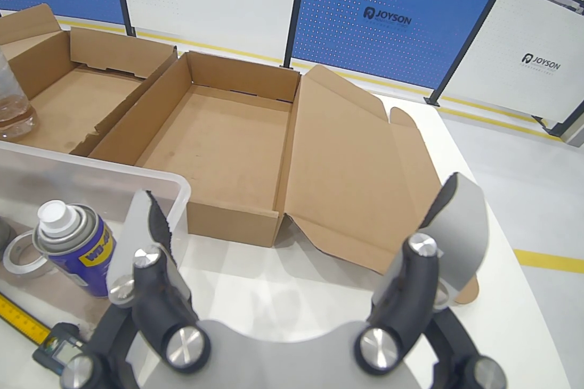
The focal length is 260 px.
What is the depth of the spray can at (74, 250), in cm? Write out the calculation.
Real span ≈ 4.8 cm
Endpoints: (58, 269), (102, 218)
Span in pixels = √((102 − 58)² + (269 − 218)²) = 67 px
Depth = focal length × real span / span in pixels = 260 × 4.8 / 67 = 18.6 cm
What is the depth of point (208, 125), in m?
0.42
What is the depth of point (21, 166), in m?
0.23
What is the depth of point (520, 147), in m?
2.11
